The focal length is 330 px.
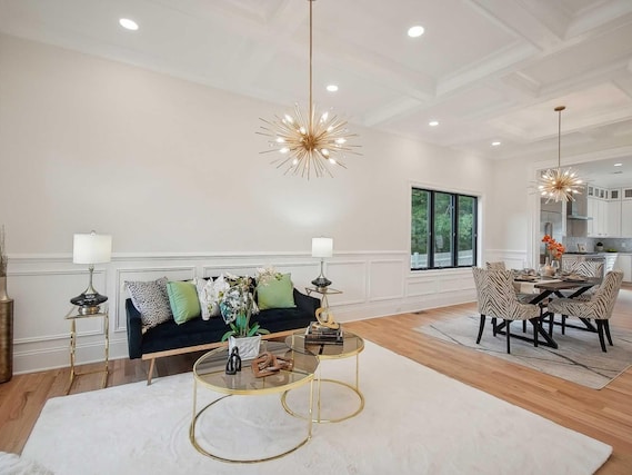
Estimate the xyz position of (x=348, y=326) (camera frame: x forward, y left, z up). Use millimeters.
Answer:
(5022, -501, -1356)

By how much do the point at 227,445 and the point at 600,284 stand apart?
16.0 feet

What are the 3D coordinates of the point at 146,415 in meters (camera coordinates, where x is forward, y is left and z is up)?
(2.47, 1.24, -1.30)

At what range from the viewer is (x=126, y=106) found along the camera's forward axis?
3693mm

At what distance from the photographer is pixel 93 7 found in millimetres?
2906

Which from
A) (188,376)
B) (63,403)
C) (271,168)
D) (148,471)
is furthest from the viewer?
(271,168)

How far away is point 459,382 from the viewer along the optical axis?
9.89 ft

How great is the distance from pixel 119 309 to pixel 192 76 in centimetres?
279

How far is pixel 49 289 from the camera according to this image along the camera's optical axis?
11.0 feet

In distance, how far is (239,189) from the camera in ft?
14.2

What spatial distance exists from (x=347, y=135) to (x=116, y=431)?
4.51 meters

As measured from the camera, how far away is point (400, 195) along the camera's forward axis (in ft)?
19.2

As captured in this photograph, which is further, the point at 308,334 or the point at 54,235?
the point at 54,235

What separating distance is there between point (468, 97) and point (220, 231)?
372 cm

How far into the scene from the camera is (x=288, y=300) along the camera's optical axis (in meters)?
3.97

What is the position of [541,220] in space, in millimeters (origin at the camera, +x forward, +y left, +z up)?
(7494, -5286, 392)

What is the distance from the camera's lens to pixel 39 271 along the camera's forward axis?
331cm

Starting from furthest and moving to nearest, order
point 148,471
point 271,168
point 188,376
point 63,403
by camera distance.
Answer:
point 271,168 > point 188,376 > point 63,403 > point 148,471

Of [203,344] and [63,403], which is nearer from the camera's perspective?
[63,403]

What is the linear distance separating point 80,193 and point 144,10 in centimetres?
186

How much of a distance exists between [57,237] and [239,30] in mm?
2678

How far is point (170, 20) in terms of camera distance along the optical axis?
3046 millimetres
